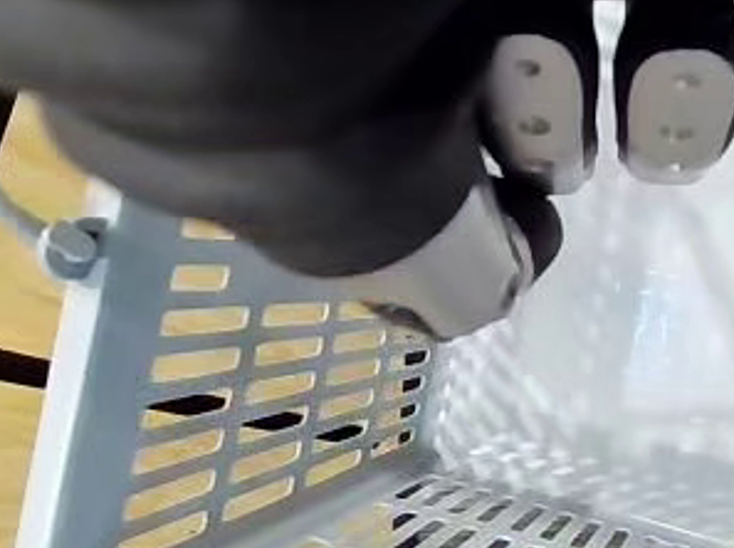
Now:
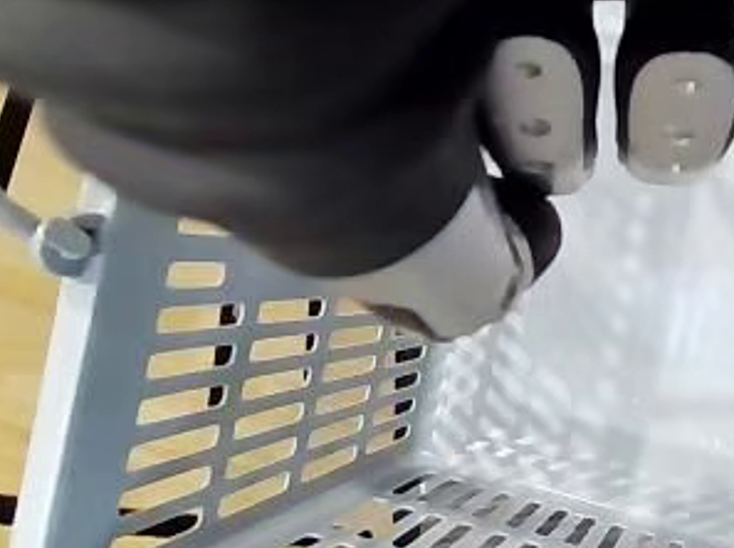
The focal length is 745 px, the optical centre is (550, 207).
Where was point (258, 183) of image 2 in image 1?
on the gripper
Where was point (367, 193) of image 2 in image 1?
on the gripper
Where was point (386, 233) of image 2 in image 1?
on the gripper
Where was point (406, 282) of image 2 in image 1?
on the gripper
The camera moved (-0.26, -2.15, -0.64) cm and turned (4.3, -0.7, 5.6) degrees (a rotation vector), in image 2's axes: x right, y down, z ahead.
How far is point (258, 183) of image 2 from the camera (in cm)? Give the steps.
Match in image 1: it moves with the camera, so can't triangulate
Depth by eye ≈ 6.8 cm
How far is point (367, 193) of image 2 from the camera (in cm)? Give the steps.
Match in image 1: it moves with the camera, so can't triangulate
Depth by eye ≈ 7.2 cm
